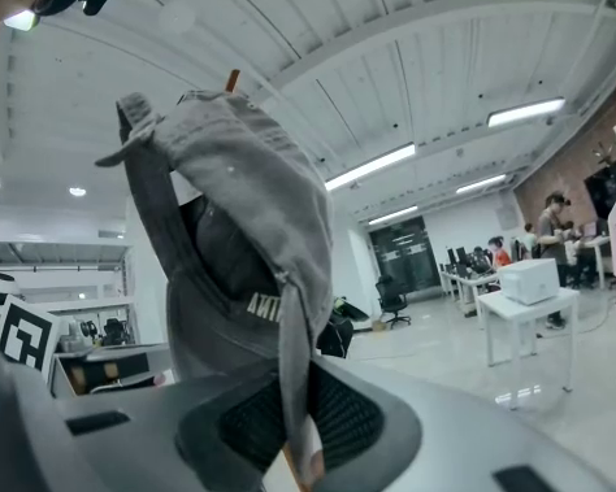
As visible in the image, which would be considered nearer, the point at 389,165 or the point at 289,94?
the point at 289,94

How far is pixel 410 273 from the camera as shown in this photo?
4554 mm

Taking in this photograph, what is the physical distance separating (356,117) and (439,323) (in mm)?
3448

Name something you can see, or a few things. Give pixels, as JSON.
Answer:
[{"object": "fabric", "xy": [238, 226]}]

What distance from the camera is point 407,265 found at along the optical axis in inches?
181.12

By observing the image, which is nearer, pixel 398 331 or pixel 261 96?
pixel 261 96

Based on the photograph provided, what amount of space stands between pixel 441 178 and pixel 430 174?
492mm

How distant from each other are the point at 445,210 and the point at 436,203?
11.80 inches

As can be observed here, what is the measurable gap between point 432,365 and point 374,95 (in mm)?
2979

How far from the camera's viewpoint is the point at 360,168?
7.014 feet

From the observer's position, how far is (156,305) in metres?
1.565

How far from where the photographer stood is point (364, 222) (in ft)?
15.548

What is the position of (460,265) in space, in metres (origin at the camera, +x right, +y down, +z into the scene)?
(2.474, 0.289, 2.704)

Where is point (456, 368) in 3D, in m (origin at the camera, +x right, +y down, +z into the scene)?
(1.622, 1.303, 1.596)

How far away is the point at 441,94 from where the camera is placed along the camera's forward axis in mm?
1572

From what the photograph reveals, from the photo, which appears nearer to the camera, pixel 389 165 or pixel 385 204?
pixel 389 165

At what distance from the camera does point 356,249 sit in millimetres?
4272

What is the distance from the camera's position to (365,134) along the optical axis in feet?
7.068
